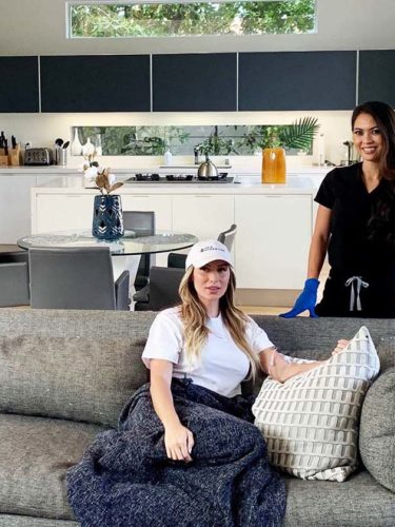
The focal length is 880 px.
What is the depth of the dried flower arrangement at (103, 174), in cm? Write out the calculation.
Edge pixels: (87, 157), (120, 188)
True span ≈ 26.1 cm
Apparent span = √((120 − 87)² + (188 − 157)²) = 45 px
Distance = focal length × true span ÷ apparent span = 880 × 26.1 ÷ 45 = 510.4 cm
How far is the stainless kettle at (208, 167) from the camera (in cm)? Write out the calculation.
Edge pixels: (207, 155), (207, 179)
True span ≈ 19.3 cm
Apparent span = 179 − 155 = 24 px
Distance = focal length × true span ÷ apparent span = 880 × 19.3 ÷ 24 = 707.7 cm
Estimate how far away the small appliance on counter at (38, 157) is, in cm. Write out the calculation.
Edge pixels: (23, 157), (51, 157)
True span ≈ 31.2 cm
Apparent span = 51 − 23 = 28 px
Distance = focal length × true span ÷ apparent span = 880 × 31.2 ÷ 28 = 980.6 cm
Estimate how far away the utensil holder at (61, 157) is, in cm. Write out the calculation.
Edge pixels: (61, 147), (60, 166)
True span ≈ 20.7 cm
Apparent span = √((61 − 60)² + (166 − 147)²) = 19 px
Distance = focal length × true span ÷ apparent span = 880 × 20.7 ÷ 19 = 958.7 cm
